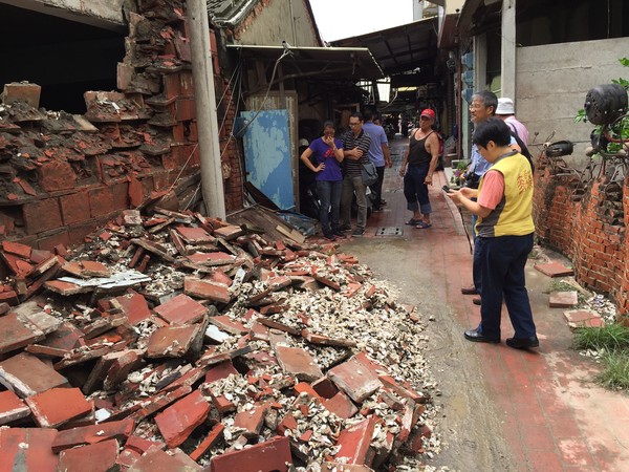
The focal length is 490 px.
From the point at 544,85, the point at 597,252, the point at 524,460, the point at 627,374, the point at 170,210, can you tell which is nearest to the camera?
the point at 524,460

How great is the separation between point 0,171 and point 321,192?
14.7 feet

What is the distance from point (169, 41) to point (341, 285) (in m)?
3.79

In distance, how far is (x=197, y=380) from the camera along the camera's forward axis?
9.86ft

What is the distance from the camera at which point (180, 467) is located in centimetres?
233

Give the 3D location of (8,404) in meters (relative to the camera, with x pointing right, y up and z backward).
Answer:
(-1.62, -0.89, -2.60)

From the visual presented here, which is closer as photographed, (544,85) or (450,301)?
(450,301)

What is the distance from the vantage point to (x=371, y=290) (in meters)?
4.94

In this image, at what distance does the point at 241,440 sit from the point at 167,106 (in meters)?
4.77

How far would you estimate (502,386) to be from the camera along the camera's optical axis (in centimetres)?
362

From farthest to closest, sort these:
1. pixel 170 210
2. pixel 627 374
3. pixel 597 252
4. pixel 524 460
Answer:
pixel 170 210, pixel 597 252, pixel 627 374, pixel 524 460

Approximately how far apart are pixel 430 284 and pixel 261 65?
5.07m

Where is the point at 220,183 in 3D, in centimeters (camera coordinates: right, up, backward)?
(-122, 69, -641)

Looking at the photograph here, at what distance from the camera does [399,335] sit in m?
4.25

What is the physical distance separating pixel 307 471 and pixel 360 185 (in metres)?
5.76

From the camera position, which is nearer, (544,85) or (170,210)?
(170,210)

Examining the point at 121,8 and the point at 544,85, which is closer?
the point at 121,8

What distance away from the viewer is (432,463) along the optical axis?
9.37 ft

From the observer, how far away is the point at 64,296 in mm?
3828

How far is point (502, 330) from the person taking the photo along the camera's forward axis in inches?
177

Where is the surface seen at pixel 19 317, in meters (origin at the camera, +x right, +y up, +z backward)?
(-2.03, -0.56, -3.38)

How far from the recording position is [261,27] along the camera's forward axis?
930 centimetres

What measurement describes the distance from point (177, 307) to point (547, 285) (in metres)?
3.97
